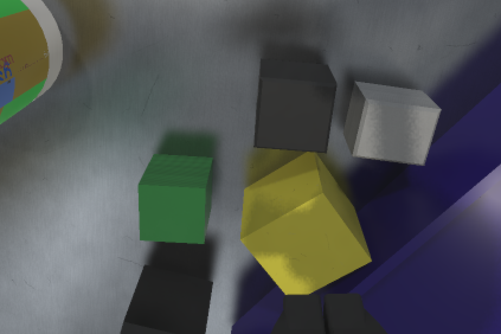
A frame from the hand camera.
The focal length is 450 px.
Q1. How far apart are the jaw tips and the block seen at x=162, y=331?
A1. 6.1 in

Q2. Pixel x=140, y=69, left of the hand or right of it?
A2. left

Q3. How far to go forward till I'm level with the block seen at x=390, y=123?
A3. 4.1 in

